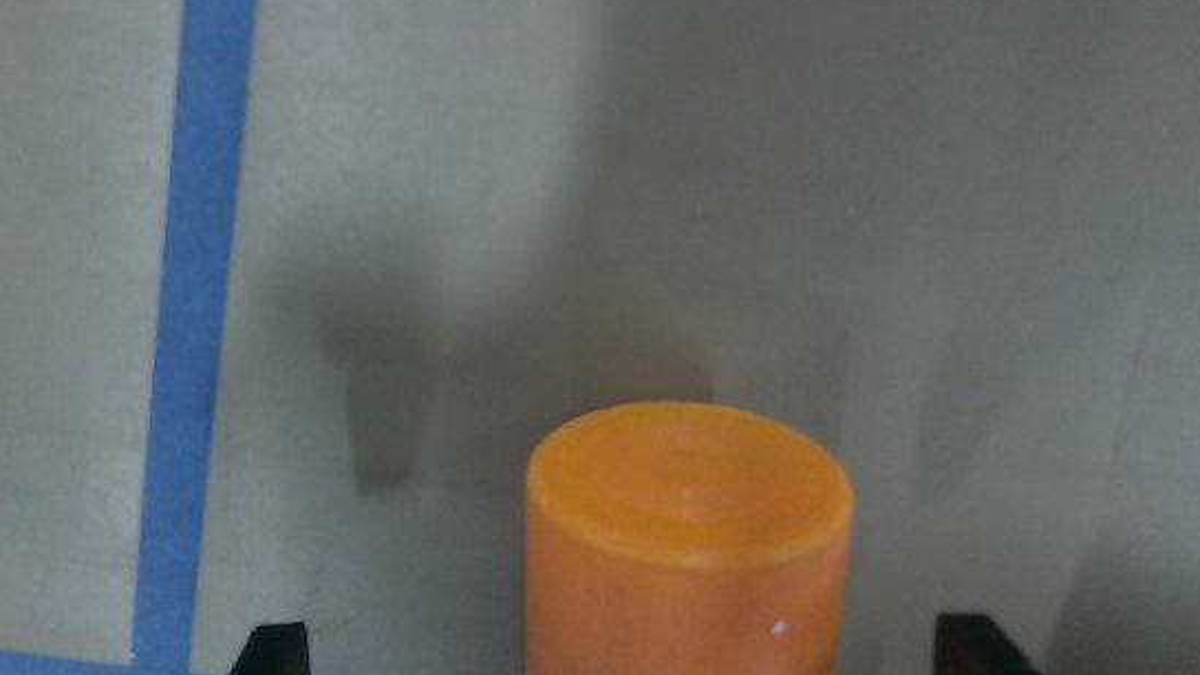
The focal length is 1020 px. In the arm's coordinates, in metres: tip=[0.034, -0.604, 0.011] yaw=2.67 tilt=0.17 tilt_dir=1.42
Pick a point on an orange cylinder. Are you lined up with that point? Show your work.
Orange cylinder: at (687, 523)
Going straight down, the gripper lands at: (612, 642)
Error right in the image ~ 0.008 m
Error up in the image ~ 0.030 m
Image right, in the arm's axes = (cos(yaw), sin(yaw)) = (cos(2.67), sin(2.67)) = (-0.891, 0.454)
Image up, in the arm's axes = (-sin(yaw), cos(yaw)) = (-0.454, -0.891)
Move = error right * image right + error up * image up = 0.008 * (-0.891, 0.454) + 0.030 * (-0.454, -0.891) = (-0.021, -0.023) m
New position = tip + move = (0.034, -0.604) + (-0.021, -0.023) = (0.013, -0.627) m
Length of the move = sqrt((-0.021)**2 + (-0.023)**2) = 0.031 m
Lined up (within 0.02 m)? 0.031 >= 0.02, so no
